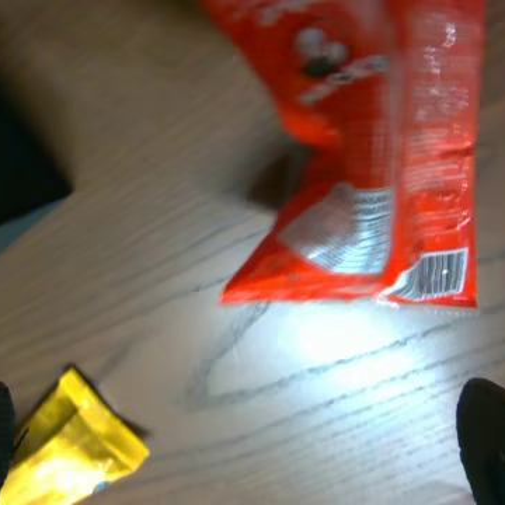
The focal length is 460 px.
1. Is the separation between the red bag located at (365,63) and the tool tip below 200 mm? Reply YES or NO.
YES
